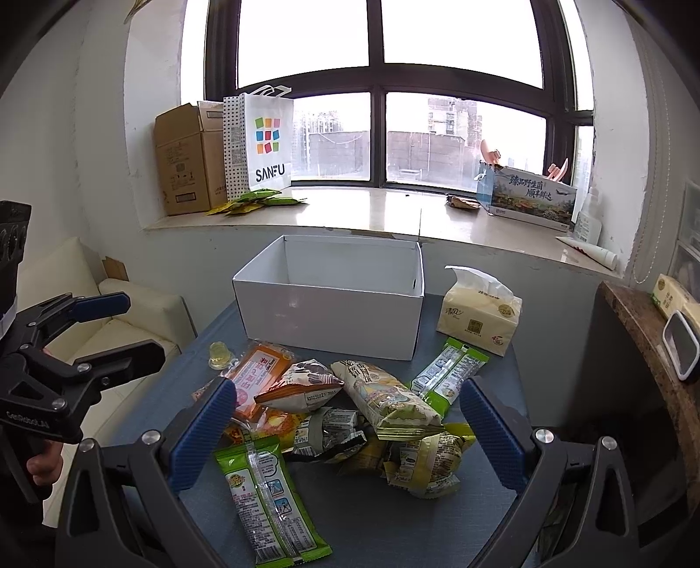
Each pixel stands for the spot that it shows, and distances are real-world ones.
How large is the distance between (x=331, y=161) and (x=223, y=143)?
0.462m

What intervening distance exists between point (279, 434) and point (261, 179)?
870 mm

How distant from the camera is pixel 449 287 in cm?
55.1

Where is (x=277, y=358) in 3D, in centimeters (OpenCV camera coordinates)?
(-9.6, 8.1, 37.1)

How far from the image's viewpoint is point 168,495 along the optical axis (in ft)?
0.136

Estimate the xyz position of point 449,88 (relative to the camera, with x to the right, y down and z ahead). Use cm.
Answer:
(38.4, -78.8, 70.0)

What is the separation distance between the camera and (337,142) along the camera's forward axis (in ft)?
3.175

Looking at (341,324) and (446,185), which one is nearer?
(341,324)

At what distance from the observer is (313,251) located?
561 mm

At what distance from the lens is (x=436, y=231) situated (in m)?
0.544

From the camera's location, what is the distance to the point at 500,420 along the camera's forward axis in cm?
7.5

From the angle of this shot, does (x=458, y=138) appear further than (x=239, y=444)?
Yes

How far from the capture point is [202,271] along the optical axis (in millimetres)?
737

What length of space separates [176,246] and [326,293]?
63.6 centimetres

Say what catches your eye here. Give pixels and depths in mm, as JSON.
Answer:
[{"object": "tissue pack", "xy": [480, 314], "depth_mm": 392}, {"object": "green packet", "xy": [269, 497], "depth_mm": 212}, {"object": "white box", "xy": [332, 318], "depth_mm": 389}]

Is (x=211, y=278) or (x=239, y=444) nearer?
(x=239, y=444)

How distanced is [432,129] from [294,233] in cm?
72.2

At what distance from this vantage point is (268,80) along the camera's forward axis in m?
0.851
